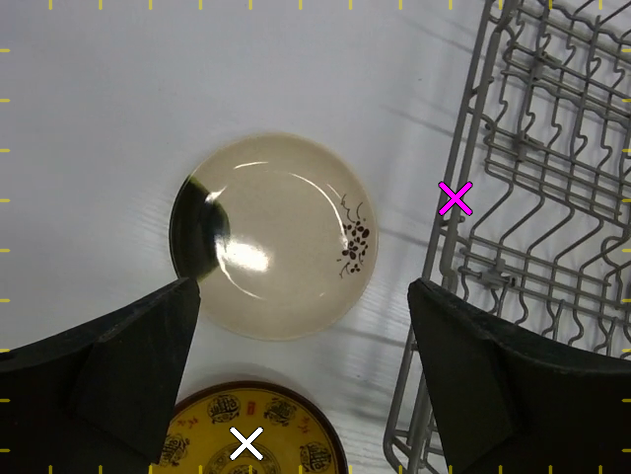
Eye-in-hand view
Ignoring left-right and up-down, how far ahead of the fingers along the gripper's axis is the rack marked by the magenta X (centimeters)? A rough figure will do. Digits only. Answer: 9
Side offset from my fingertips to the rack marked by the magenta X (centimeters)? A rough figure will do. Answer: 9 right
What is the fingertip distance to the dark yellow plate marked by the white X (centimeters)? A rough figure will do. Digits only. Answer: 18
